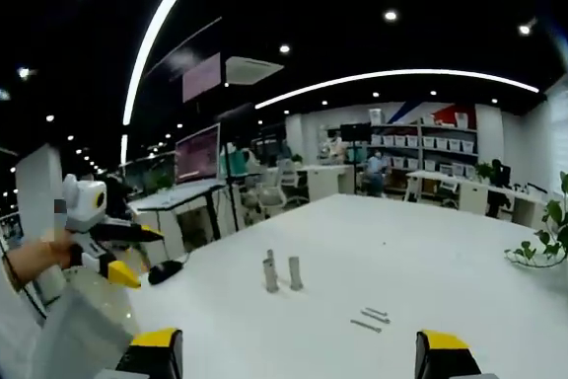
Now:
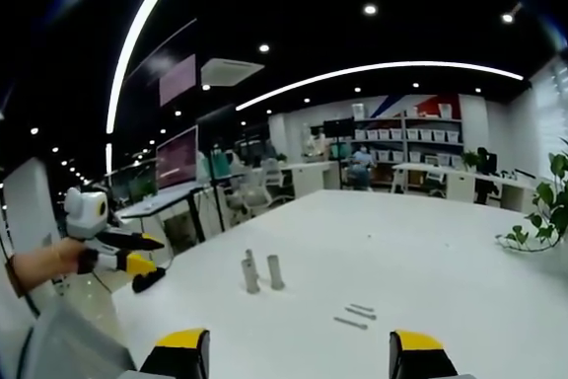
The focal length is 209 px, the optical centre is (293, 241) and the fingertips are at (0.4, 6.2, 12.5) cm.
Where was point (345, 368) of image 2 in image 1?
[362, 369]
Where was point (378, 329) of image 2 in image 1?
[390, 333]
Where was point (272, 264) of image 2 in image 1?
[293, 265]
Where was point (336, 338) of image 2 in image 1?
[352, 340]
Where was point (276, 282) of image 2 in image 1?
[295, 283]
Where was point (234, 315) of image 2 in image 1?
[253, 312]
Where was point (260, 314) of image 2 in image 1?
[279, 313]
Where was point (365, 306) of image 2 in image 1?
[380, 310]
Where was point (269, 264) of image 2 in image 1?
[290, 265]
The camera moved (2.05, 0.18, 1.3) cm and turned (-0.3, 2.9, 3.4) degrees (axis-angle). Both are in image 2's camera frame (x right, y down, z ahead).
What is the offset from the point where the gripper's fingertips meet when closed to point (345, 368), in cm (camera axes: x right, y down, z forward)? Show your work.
Match in image 1: (362, 369)
Lens distortion: too large to triangulate
Depth ~ 21.5 cm
Right of the camera ~ 6.4 cm
Down from the camera ~ 15.5 cm
Offset = (right, down, depth) - fingertips = (6.4, 15.5, 21.5) - (0.4, 6.2, 12.5) = (6.0, 9.3, 9.0) cm
Would the fingertips close on that exact spot? no
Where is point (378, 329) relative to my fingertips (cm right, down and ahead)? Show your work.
Match in image 1: (390, 333)
Lens distortion: too large to triangulate
Depth ~ 26.3 cm
Right of the camera ~ 12.1 cm
Down from the camera ~ 12.6 cm
Offset = (right, down, depth) - fingertips = (12.1, 12.6, 26.3) - (0.4, 6.2, 12.5) = (11.7, 6.4, 13.8) cm
Would the fingertips close on that exact spot? no
